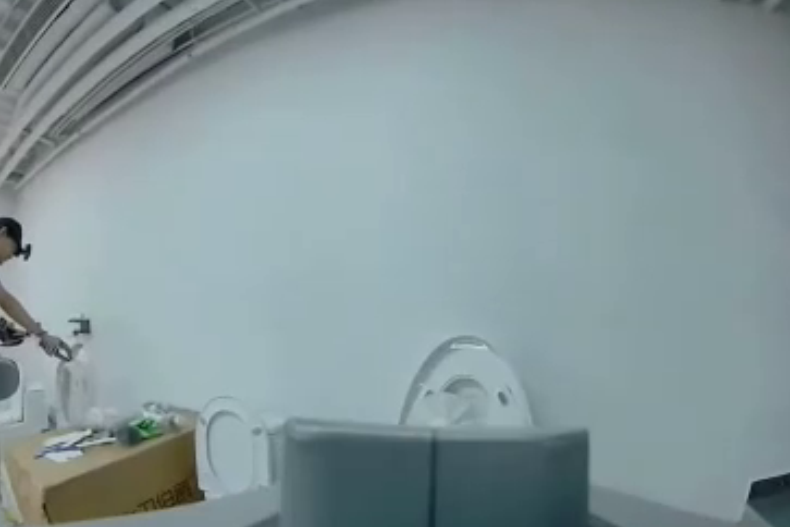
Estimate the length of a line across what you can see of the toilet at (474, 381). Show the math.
Actual span ≈ 32.3 cm
Endpoints: (414, 381), (519, 381)
Span in the image = 519 - 414 = 105 px
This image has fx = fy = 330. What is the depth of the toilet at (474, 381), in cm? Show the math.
Depth = focal length * actual span / span in the image = 330 * 32.3 / 105 = 101.5 cm
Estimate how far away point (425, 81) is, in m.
1.12
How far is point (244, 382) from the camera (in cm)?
125.0
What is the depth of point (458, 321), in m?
1.10
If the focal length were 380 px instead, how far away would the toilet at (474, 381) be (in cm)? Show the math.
Depth = focal length * actual span / span in the image = 380 * 32.3 / 105 = 116.9 cm
